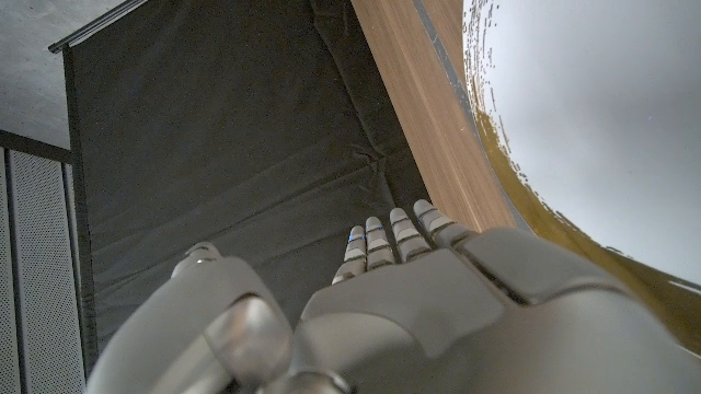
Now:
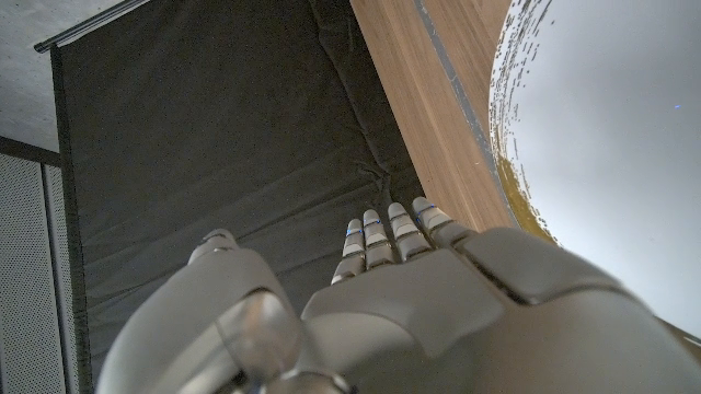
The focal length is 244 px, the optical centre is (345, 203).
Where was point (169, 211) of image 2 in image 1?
[170, 199]
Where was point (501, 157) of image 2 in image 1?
[479, 111]
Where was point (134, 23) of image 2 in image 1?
[138, 21]
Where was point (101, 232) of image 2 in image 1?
[107, 221]
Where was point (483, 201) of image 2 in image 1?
[471, 170]
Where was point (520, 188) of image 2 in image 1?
[500, 143]
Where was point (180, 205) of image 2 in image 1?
[180, 193]
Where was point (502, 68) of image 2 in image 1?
[471, 9]
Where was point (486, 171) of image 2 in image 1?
[470, 134]
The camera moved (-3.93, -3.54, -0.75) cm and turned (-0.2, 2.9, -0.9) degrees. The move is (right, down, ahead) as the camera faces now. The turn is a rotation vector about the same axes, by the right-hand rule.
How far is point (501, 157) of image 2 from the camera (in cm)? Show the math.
Same point in image 1: (479, 111)
Lens distortion: small, but non-square pixels can throw off triangulation
Depth by eye ≈ 24.2 cm
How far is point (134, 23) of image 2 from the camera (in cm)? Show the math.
Same point in image 1: (138, 21)
Lens distortion: small, but non-square pixels can throw off triangulation
Depth by eye ≈ 72.5 cm
